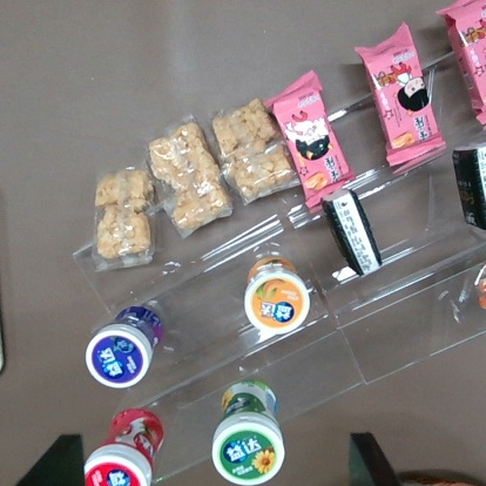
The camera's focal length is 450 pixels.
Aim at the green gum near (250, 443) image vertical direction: down
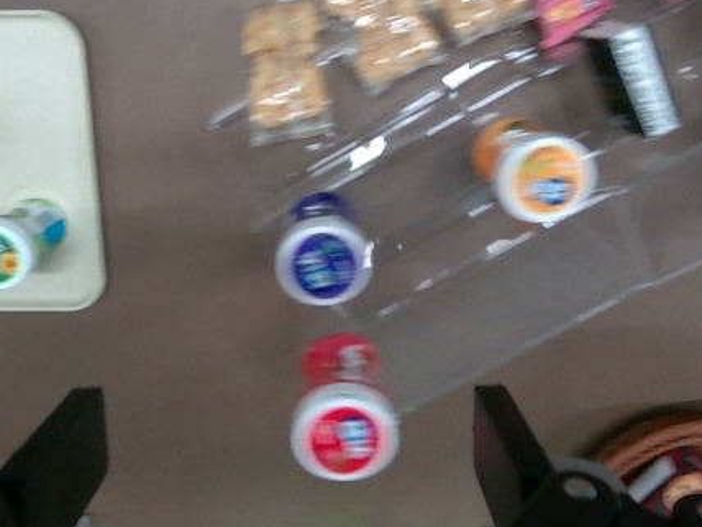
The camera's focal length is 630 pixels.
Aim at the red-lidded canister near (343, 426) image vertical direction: down
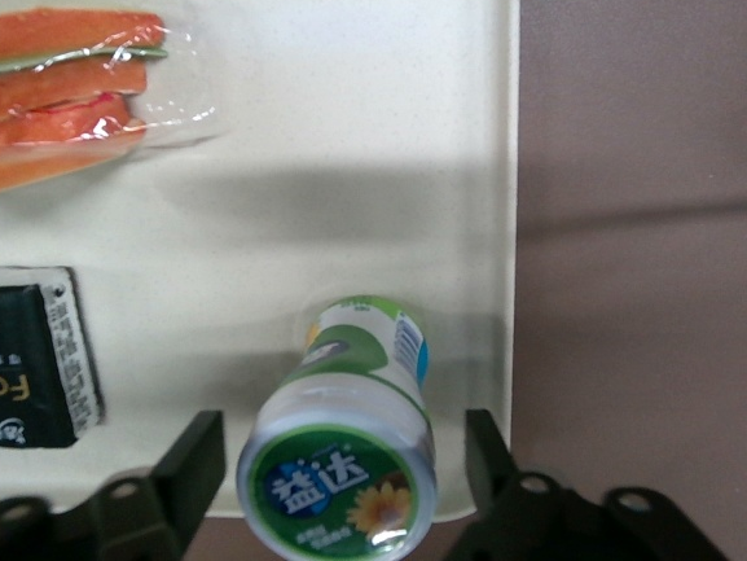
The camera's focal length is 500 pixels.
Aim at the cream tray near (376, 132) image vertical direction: up
